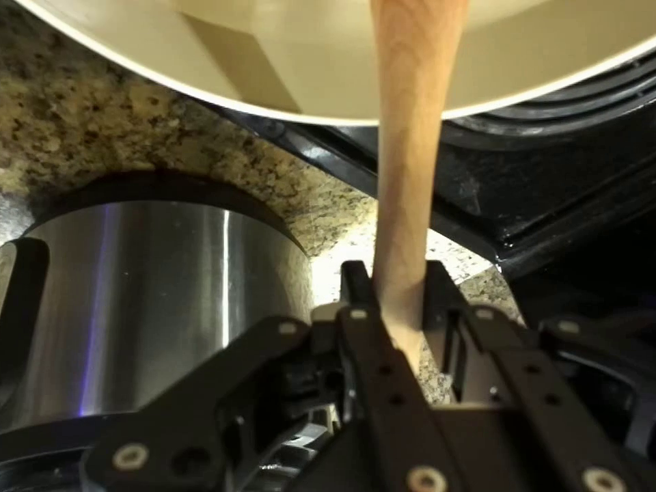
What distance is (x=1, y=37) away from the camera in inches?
10.13

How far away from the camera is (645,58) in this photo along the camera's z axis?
0.808 feet

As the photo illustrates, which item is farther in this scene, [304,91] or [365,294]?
[304,91]

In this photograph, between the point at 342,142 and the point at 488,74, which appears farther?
the point at 342,142

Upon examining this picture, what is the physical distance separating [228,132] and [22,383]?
7.53 inches

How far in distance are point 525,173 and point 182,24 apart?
238mm

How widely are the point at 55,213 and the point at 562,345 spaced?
0.31 m

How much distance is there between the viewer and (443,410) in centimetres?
9.6

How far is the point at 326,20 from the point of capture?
7.52 inches

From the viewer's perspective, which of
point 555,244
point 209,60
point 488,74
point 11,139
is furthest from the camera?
point 555,244

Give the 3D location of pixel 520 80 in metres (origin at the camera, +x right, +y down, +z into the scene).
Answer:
(0.069, -0.059, 0.184)

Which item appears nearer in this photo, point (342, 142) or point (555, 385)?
point (555, 385)

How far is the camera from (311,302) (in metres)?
0.39

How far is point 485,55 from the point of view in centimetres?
19.1

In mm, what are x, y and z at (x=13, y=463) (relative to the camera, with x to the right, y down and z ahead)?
(-154, 107, 239)

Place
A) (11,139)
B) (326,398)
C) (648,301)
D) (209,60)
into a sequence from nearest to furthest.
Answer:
(326,398), (209,60), (11,139), (648,301)

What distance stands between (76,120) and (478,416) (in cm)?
30.3

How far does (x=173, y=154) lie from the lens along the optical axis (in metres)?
0.34

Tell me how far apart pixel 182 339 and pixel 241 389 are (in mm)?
188

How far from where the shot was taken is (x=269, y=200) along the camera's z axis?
396 mm

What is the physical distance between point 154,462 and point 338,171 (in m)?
0.22

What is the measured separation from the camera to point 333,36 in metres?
0.19

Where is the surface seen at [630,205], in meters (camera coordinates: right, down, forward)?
(0.199, -0.027, 0.339)
